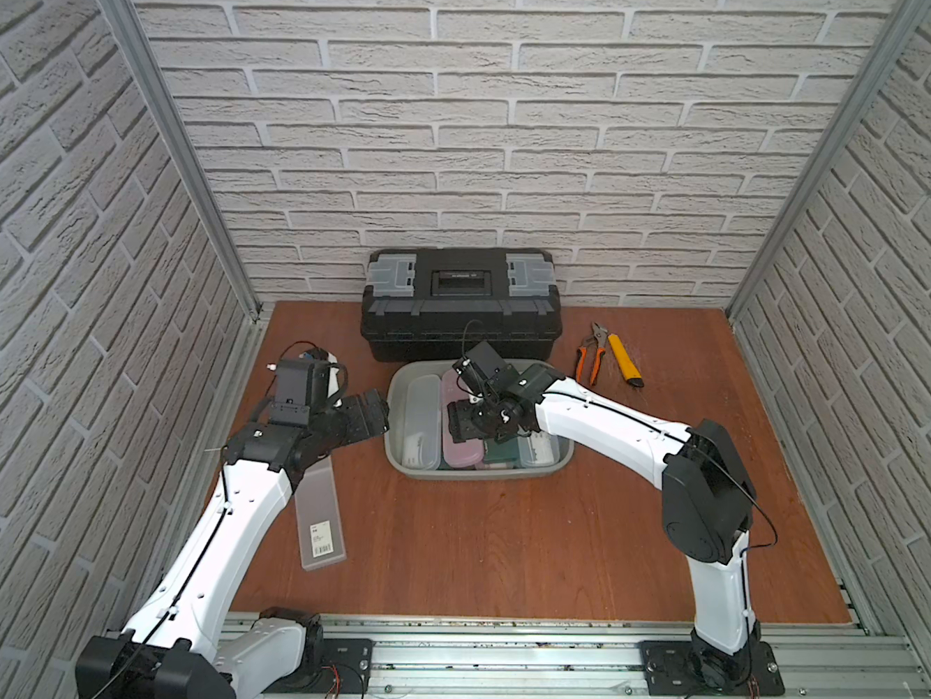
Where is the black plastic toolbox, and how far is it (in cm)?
(471, 302), 99.8 cm
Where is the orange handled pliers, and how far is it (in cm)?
(598, 335), 117.1 cm
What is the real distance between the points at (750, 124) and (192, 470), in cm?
125.3
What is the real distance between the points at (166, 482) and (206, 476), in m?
0.067
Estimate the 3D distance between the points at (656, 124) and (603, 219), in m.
0.215
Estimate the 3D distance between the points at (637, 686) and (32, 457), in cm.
88.6
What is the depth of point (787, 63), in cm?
84.1
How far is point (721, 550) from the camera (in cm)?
51.4
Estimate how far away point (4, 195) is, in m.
0.590
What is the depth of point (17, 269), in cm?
60.8
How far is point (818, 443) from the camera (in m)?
0.976
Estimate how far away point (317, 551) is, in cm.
84.5
